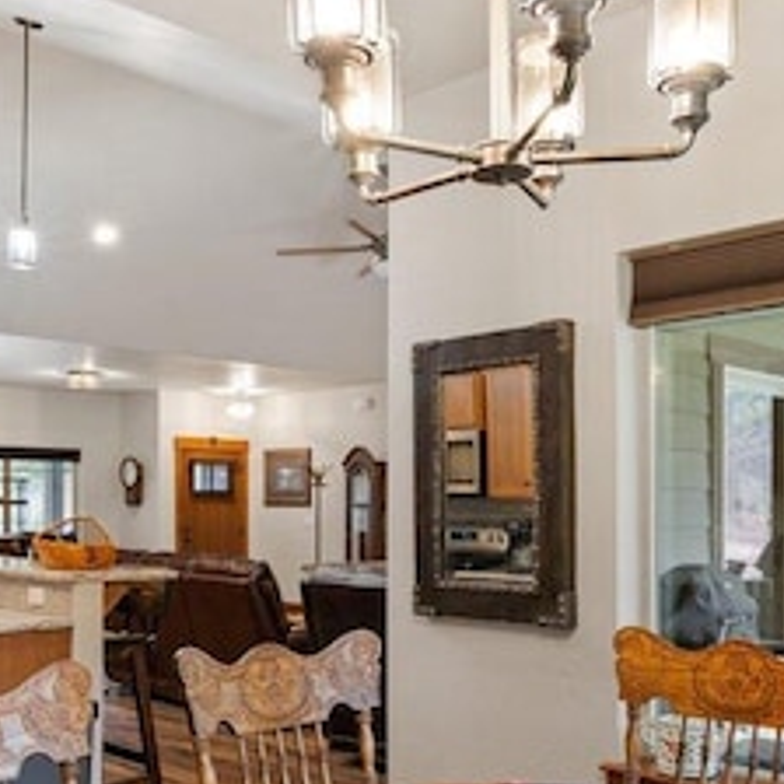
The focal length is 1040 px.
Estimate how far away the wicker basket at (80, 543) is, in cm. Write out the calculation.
Edge pixels: (31, 551), (117, 548)
True span ≈ 36.9 cm
Span in pixels = √((117 - 31)² + (551 - 548)²) = 86 px
Distance = focal length · true span / span in pixels = 1040 · 36.9 / 86 = 446.2 cm
